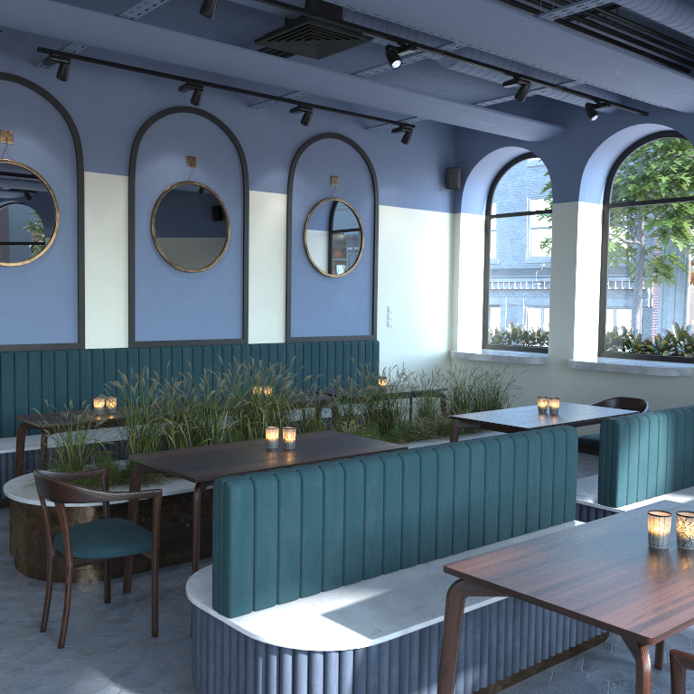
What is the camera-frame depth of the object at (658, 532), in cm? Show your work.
Opposite edges: (660, 510), (658, 549)
Actual span across the view ≈ 13.6 cm
Span in pixels = √((660 - 658)² + (549 - 510)²) = 39 px
Focal length ≈ 800 px
Depth = focal length × actual span / span in pixels = 800 × 13.6 / 39 = 279.0 cm
